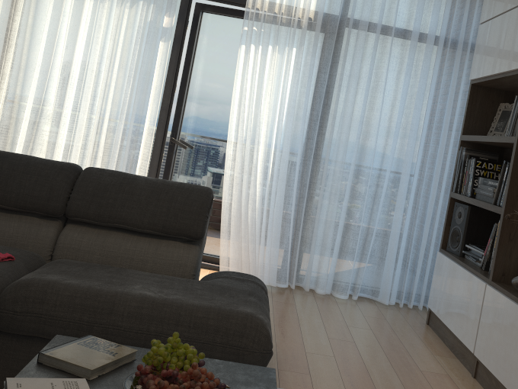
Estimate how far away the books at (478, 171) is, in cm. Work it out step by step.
Endpoints: (480, 157), (471, 197)
Real size ≈ 26.7 cm
Size in the image = √((480 − 471)² + (197 − 157)²) = 41 px
Focal length ≈ 680 px
Depth = focal length × real size ÷ size in the image = 680 × 26.7 ÷ 41 = 442.8 cm
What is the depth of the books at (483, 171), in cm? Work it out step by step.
Endpoints: (479, 157), (472, 197)
Real size ≈ 26.4 cm
Size in the image = √((479 − 472)² + (197 − 157)²) = 41 px
Depth = focal length × real size ÷ size in the image = 680 × 26.4 ÷ 41 = 437.9 cm
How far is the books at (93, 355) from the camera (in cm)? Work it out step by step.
Endpoints: (38, 361), (136, 349)
Real size ≈ 28.7 cm
Size in the image = √((136 − 38)² + (361 − 349)²) = 99 px
Depth = focal length × real size ÷ size in the image = 680 × 28.7 ÷ 99 = 197.1 cm
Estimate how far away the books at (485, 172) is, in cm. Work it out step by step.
Endpoints: (475, 156), (475, 197)
Real size ≈ 25.6 cm
Size in the image = 197 − 156 = 41 px
Depth = focal length × real size ÷ size in the image = 680 × 25.6 ÷ 41 = 424.6 cm
